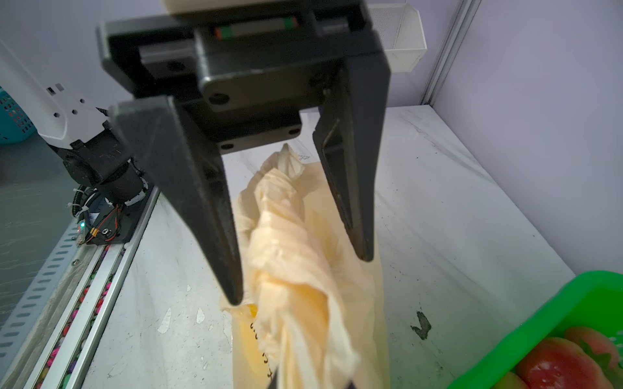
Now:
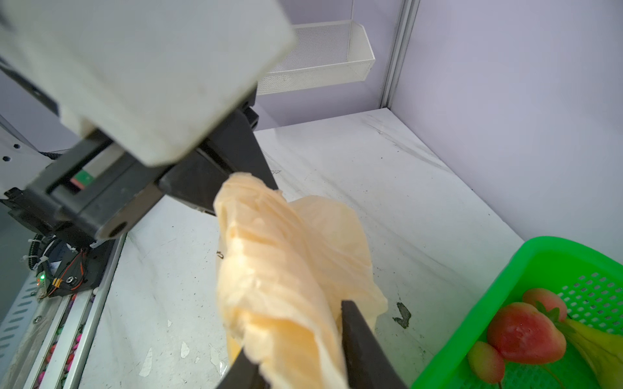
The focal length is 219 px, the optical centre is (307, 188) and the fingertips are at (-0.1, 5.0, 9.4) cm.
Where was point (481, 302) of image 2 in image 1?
[519, 331]
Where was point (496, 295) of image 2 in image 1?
[539, 326]
